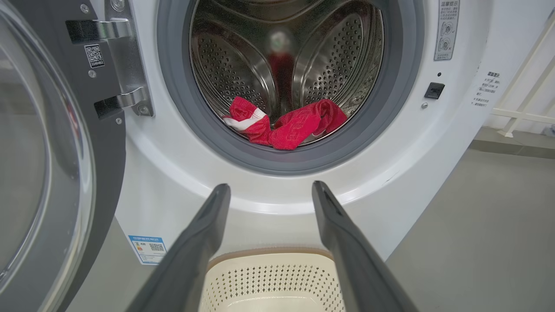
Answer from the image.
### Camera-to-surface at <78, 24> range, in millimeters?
approx. 179 mm

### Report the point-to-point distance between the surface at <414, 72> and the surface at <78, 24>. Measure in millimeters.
approx. 370 mm

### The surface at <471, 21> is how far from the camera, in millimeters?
approx. 236 mm

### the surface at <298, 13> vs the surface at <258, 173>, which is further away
the surface at <298, 13>

